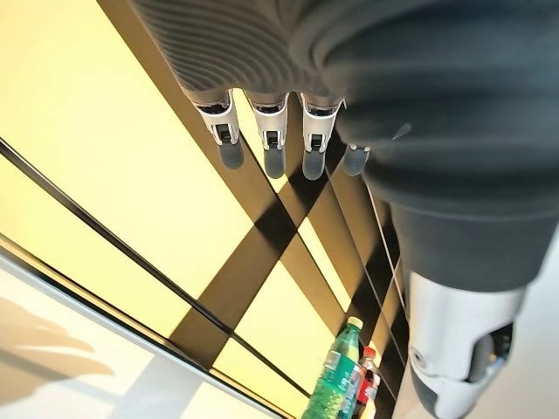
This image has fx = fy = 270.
- measured depth of the point at (199, 75): 8 centimetres.
- the point at (424, 327) depth (from camera): 9 centimetres.
- the point at (472, 357) vs the point at (221, 109) closest: The point at (472, 357).
